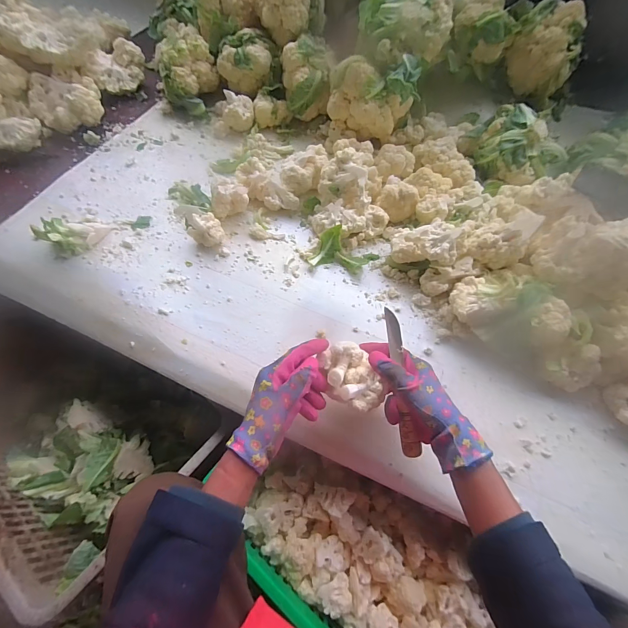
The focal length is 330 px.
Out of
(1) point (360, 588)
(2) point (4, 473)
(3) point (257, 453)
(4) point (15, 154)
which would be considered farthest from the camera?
(4) point (15, 154)

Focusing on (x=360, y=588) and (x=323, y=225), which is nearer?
(x=360, y=588)

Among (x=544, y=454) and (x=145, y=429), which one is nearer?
(x=544, y=454)

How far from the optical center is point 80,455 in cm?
60.2

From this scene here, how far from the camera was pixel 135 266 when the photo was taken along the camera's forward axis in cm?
58.6

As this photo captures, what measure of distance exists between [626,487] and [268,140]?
91.6 cm

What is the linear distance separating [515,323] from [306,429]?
35.1 centimetres

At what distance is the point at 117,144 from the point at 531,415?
0.970 metres

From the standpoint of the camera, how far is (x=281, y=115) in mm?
785

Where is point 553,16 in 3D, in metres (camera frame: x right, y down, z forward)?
(0.492, -0.612, 0.673)

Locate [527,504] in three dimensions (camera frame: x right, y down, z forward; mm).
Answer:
(284, 253, 437)

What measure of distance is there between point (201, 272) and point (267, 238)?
13.9 cm

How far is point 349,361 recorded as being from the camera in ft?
1.359

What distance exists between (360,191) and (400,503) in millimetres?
531

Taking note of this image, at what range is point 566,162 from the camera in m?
0.685

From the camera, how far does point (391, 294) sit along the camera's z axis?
1.920 feet

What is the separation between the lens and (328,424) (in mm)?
474

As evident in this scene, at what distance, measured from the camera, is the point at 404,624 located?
462 mm

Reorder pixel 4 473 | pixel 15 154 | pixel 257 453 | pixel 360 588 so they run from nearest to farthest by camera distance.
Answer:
pixel 257 453 → pixel 360 588 → pixel 4 473 → pixel 15 154

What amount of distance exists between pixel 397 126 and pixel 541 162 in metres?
0.306

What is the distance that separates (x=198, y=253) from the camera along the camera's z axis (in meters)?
0.611

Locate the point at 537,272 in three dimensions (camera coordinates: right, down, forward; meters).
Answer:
(0.345, -0.063, 0.506)

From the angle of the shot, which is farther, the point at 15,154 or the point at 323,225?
the point at 15,154
